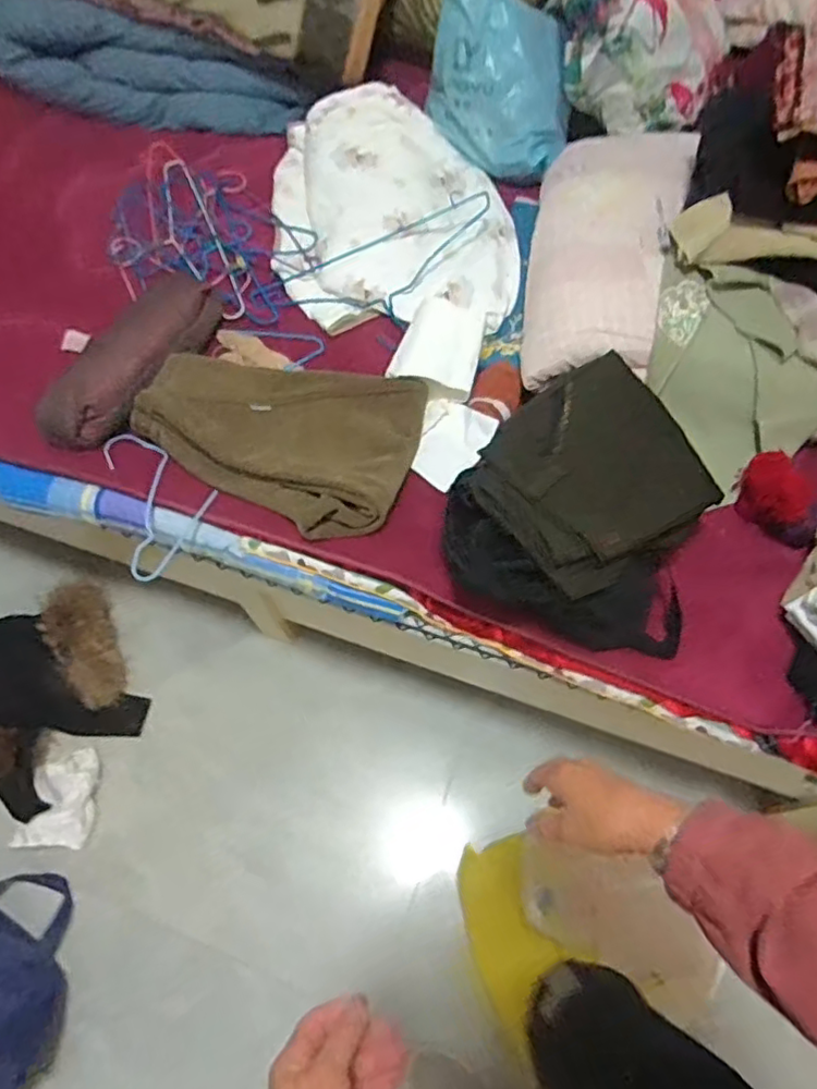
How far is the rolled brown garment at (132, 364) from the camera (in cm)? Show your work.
Endpoints: (50, 443), (210, 288)
True span ≈ 36.4 cm
Apparent span = √((210 - 50)² + (443 - 288)²) = 223 px
Focal length ≈ 670 px
Depth = focal length × true span / apparent span = 670 × 36.4 / 223 = 109.4 cm
